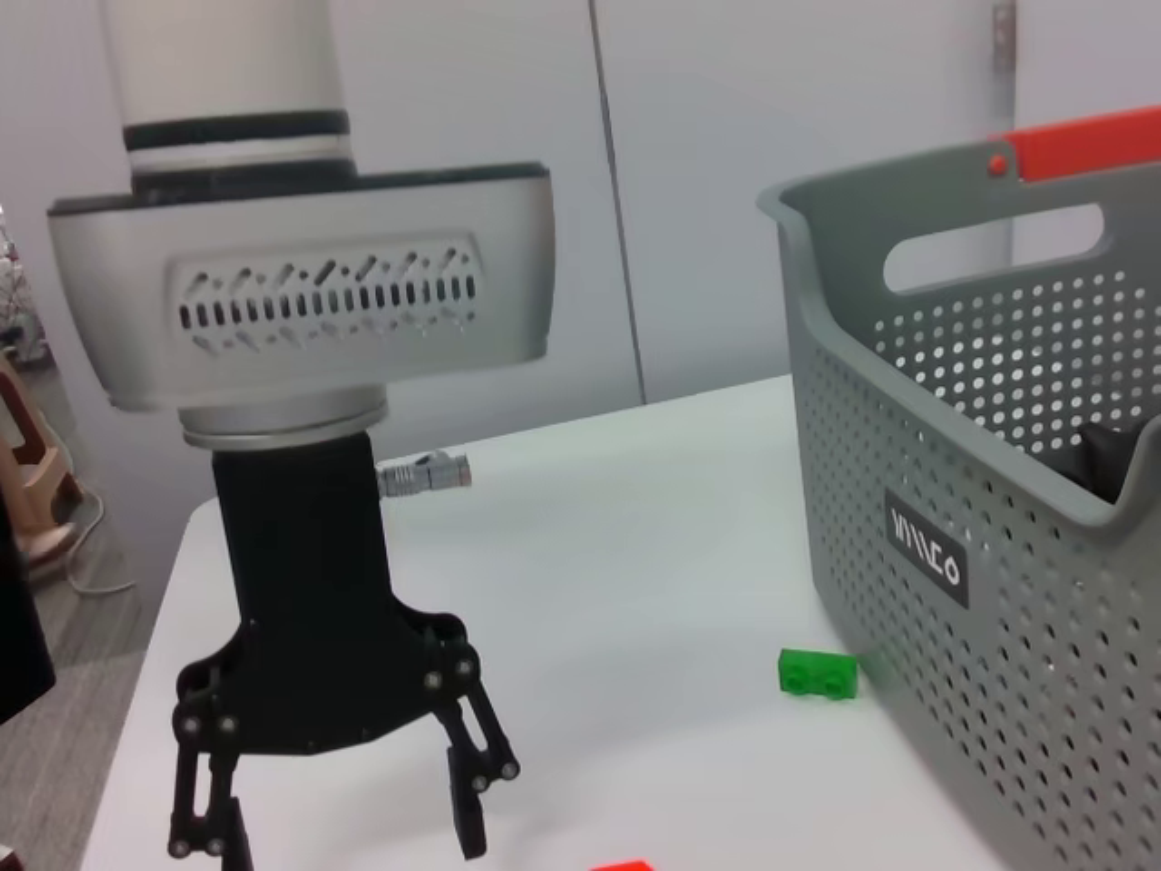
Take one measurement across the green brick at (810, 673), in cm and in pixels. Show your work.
True span ≈ 3.1 cm
Endpoints: (778, 670), (856, 678)
Apparent span = √((856 - 778)² + (678 - 670)²) = 78 px
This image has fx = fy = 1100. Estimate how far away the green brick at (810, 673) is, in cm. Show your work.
Depth = focal length · true span / apparent span = 1100 · 3.1 / 78 = 43.7 cm
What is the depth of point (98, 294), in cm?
26.9
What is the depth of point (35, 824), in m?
1.564
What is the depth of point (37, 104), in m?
0.673
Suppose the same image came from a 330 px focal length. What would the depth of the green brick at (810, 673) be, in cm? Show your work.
Depth = focal length · true span / apparent span = 330 · 3.1 / 78 = 13.1 cm
